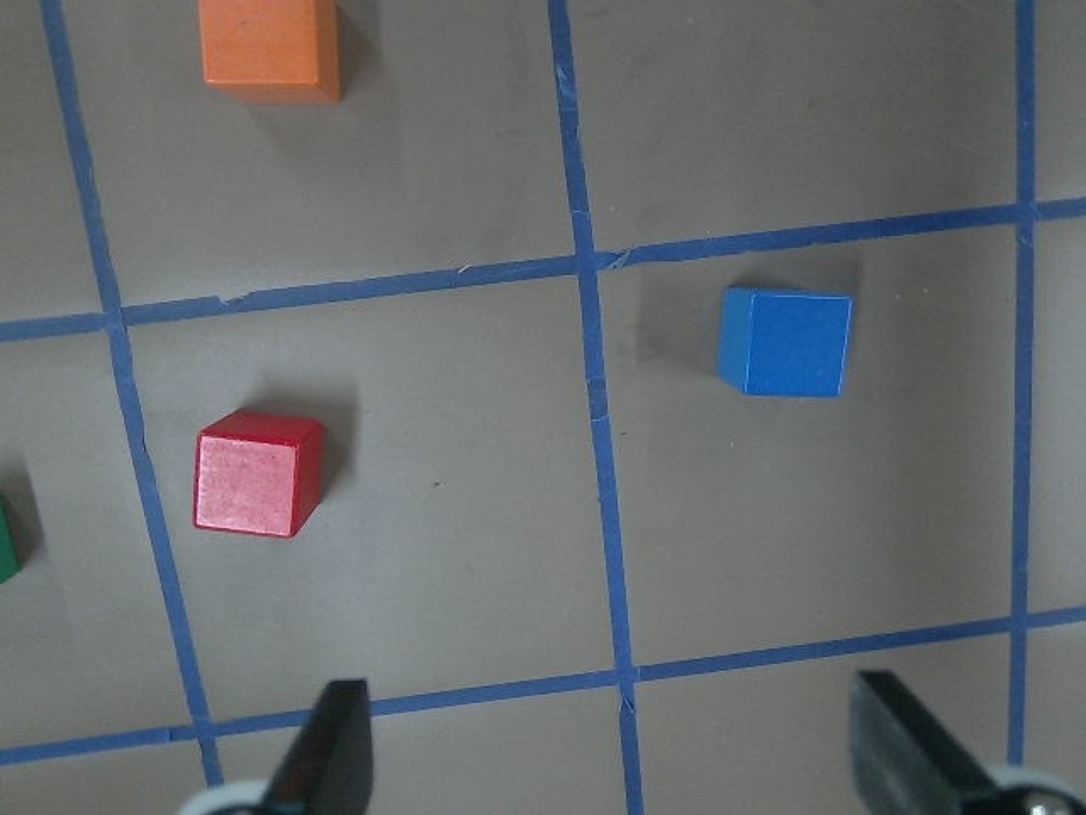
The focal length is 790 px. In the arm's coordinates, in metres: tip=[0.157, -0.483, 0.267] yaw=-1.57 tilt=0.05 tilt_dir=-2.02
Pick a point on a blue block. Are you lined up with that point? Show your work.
Blue block: at (783, 338)
Going straight down, the gripper lands at: (545, 447)
Error right in the picture ≈ 0.112 m
Error up in the picture ≈ 0.058 m
Picture right, in the arm's axes = (cos(yaw), sin(yaw)) = (cos(-1.57), sin(-1.57)) = (0.001, -1.000)
Picture up, in the arm's axes = (-sin(yaw), cos(yaw)) = (1.000, 0.001)
Move = error right × picture right + error up × picture up = 0.112 × (0.001, -1.000) + 0.058 × (1.000, 0.001) = (0.058, -0.112) m
New position = tip + move = (0.157, -0.483) + (0.058, -0.112) = (0.215, -0.595) m
Length of the move = √(0.058² + (-0.112)²) = 0.126 m
Lined up (within 0.02 m)? 0.126 ≥ 0.02, so no
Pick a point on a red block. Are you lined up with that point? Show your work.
Red block: at (258, 459)
Going straight down, the gripper lands at: (545, 447)
Error right in the picture ≈ -0.137 m
Error up in the picture ≈ 0.009 m
Picture right, in the arm's axes = (cos(yaw), sin(yaw)) = (cos(-1.57), sin(-1.57)) = (0.001, -1.000)
Picture up, in the arm's axes = (-sin(yaw), cos(yaw)) = (1.000, 0.001)
Move = error right × picture right + error up × picture up = -0.137 × (0.001, -1.000) + 0.009 × (1.000, 0.001) = (0.009, 0.137) m
New position = tip + move = (0.157, -0.483) + (0.009, 0.137) = (0.166, -0.346) m
Length of the move = √(0.009² + 0.137²) = 0.137 m
Lined up (within 0.02 m)? 0.137 ≥ 0.02, so no
